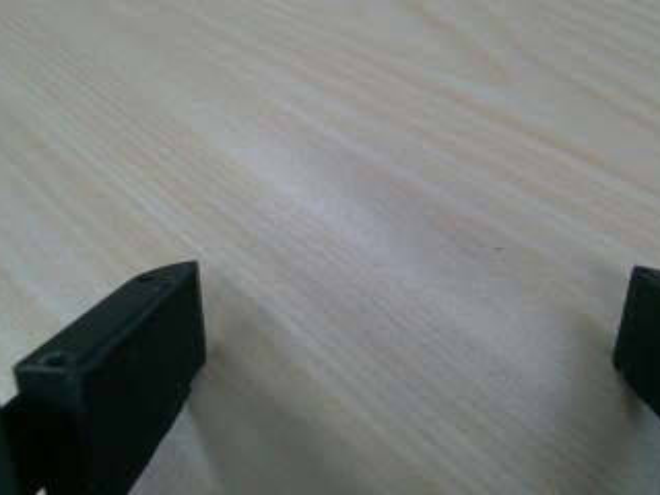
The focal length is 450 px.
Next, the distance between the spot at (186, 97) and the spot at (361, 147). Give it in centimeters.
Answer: It comes to 5.8 centimeters.
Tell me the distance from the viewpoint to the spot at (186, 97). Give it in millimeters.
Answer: Estimated at 141 millimeters.
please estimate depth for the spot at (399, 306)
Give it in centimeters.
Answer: The depth is 10.5 centimeters.
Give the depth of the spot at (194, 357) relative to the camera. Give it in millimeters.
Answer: About 87 millimeters from the camera.
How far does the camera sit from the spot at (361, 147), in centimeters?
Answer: 12.7 centimeters or so.
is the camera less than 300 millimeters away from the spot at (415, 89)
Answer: yes
